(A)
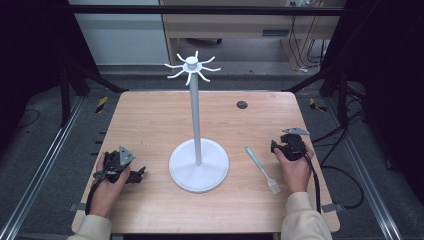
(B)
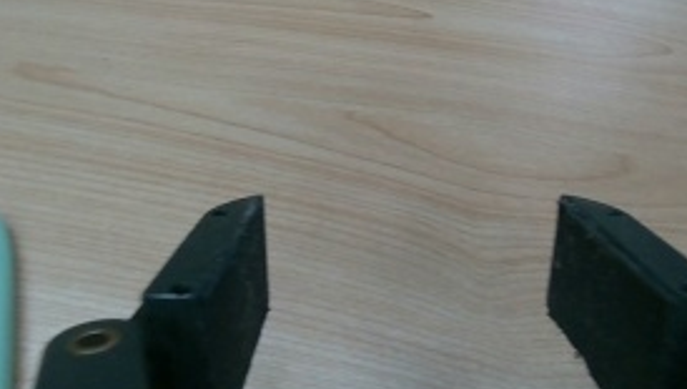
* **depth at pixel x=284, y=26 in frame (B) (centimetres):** 21
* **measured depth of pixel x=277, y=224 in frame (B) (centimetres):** 16
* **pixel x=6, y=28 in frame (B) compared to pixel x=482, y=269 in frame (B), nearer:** pixel x=482, y=269 in frame (B)
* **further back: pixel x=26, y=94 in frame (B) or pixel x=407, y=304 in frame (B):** pixel x=26, y=94 in frame (B)
